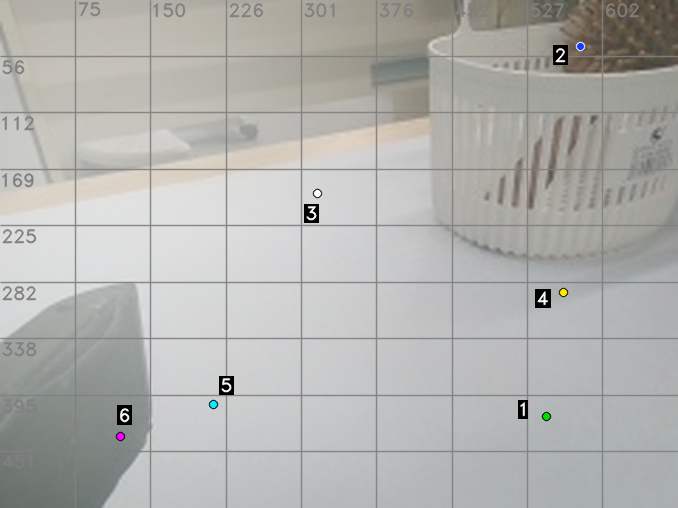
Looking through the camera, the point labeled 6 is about 8.3 cm away.
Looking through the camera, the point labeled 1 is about 22.9 cm away.
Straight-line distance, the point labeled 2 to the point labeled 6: 35.1 cm.
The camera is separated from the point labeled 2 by 35.2 cm.
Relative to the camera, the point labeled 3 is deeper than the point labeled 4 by 11.3 cm.
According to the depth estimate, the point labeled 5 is 24.3 cm from the camera.
